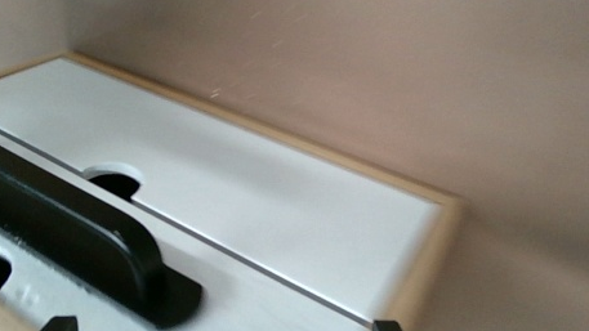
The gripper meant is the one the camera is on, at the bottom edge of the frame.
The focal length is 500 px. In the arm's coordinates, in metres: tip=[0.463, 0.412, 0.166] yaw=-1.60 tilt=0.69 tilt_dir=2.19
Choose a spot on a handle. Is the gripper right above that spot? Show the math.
Handle: pixel (52, 213)
Going straight down, the gripper lands at: (400, 133)
Offset right in the picture ≈ -0.103 m
Offset up in the picture ≈ 0.002 m
Picture right, in the arm's axes = (cos(yaw), sin(yaw)) = (cos(-1.60), sin(-1.60)) = (-0.029, -1.000)
Picture up, in the arm's axes = (-sin(yaw), cos(yaw)) = (1.000, -0.029)
Move = offset right × picture right + offset up × picture up = -0.103 × (-0.029, -1.000) + 0.002 × (1.000, -0.029) = (0.005, 0.103) m
Goal = tip + move = (0.463, 0.412) + (0.005, 0.103) = (0.468, 0.515) m
Distance to move = √(0.005² + 0.103²) = 0.103 m
Lined up (within 0.02 m)? 0.103 ≥ 0.02, so no
